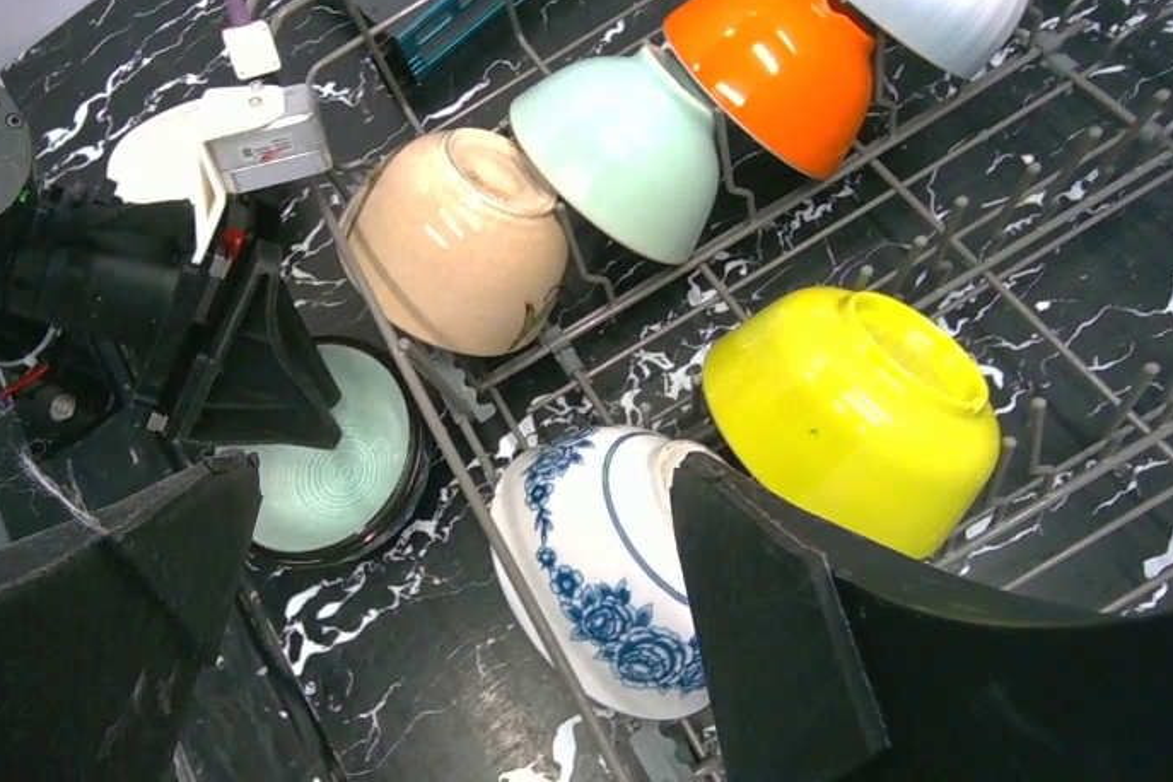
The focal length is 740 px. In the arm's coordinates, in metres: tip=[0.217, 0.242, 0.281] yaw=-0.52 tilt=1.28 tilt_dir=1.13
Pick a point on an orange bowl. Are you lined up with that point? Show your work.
Orange bowl: pixel (770, 46)
Going straight down, the gripper lands at: (555, 554)
Gap right in the image ≈ 0.105 m
Gap up in the image ≈ 0.224 m
Image right, in the arm's axes = (cos(yaw), sin(yaw)) = (cos(-0.52), sin(-0.52)) = (0.868, -0.497)
Image up, in the arm's axes = (-sin(yaw), cos(yaw)) = (0.497, 0.868)
Move = gap right × image right + gap up × image up = 0.105 × (0.868, -0.497) + 0.224 × (0.497, 0.868) = (0.202, 0.142) m
New position = tip + move = (0.217, 0.242) + (0.202, 0.142) = (0.419, 0.384) m
Length of the move = √(0.202² + 0.142²) = 0.247 m
Lined up (within 0.02 m)? 0.247 ≥ 0.02, so no
